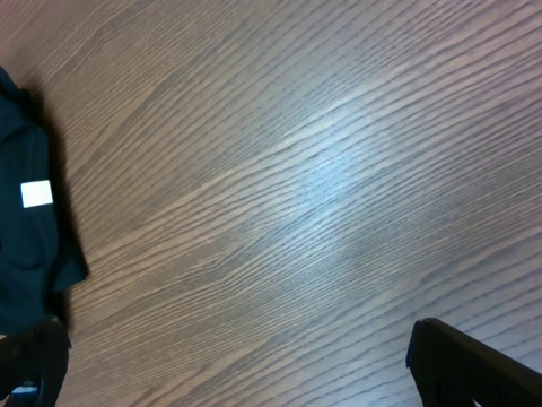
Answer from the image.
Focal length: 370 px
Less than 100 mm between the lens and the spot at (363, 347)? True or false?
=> False.
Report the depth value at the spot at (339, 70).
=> The camera is 329 mm from the spot at (339, 70).
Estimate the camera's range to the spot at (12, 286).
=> Somewhere near 418 mm.
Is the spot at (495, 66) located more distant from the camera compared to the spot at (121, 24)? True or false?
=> False.
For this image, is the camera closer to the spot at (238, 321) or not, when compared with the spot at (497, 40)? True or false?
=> False.
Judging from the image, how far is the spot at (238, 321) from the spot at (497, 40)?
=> The distance is about 325 mm.
